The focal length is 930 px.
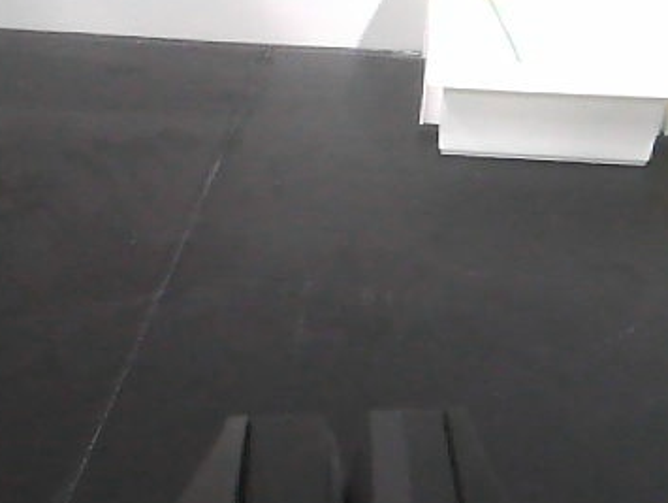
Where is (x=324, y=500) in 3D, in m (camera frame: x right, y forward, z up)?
(-0.001, 0.095, -0.025)

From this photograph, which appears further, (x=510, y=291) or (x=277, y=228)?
(x=277, y=228)

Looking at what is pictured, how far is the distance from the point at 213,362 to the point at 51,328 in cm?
7.7

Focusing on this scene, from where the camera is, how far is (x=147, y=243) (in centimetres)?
48.5

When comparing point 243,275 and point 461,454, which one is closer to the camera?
point 461,454

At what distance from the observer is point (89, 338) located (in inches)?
16.23

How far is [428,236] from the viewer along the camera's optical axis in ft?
1.629

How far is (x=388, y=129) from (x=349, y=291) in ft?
0.664

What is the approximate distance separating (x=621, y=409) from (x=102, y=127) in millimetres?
384

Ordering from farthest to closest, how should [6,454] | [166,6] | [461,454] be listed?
[166,6]
[6,454]
[461,454]

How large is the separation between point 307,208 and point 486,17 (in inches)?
7.42

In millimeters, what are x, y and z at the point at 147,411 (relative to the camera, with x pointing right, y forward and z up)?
(-74, 371, -64)

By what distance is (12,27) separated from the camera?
0.786m

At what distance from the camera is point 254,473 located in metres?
0.100

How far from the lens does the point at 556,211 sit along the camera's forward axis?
0.523 m

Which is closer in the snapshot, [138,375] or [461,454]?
[461,454]

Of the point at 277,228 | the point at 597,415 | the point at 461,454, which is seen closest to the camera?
the point at 461,454

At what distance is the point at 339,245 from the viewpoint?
487mm

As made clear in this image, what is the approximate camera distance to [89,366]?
0.395 meters

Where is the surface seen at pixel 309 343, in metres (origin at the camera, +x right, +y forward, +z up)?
(-0.011, 0.411, -0.041)

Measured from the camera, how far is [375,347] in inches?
16.18

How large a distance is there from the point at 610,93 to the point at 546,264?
12.4 cm

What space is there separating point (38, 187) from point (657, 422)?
35.6 cm
